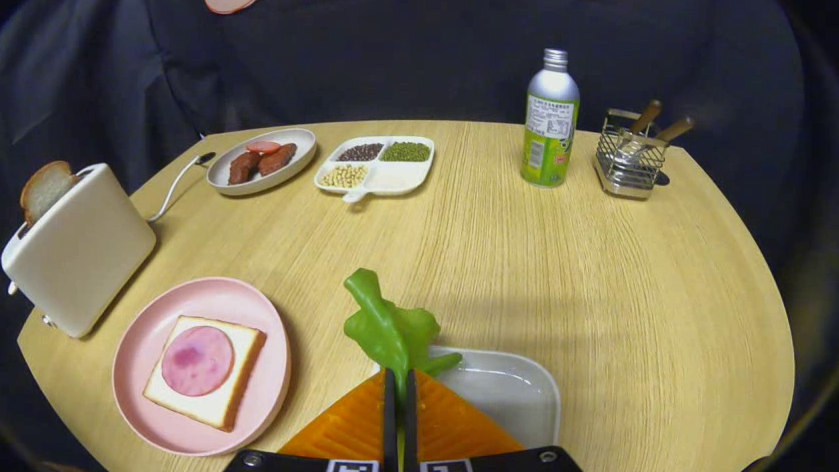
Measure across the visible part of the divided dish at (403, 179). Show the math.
Actual size: about 17.1 cm
Edge pixels: (314, 177), (433, 156)
Apparent size = sqrt((433 - 314)^2 + (177 - 156)^2) = 121 px
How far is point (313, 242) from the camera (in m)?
0.368
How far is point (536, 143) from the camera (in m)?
0.346
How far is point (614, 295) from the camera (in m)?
0.261
